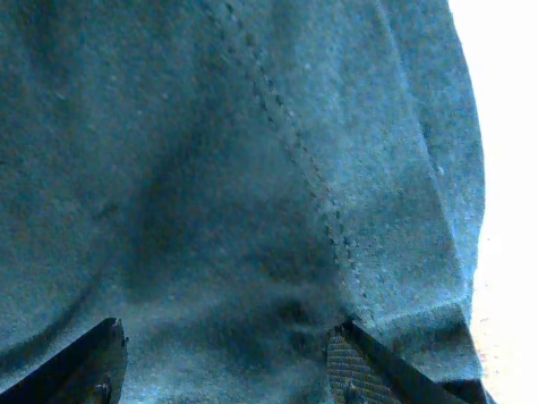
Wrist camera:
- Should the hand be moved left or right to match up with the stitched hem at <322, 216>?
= right
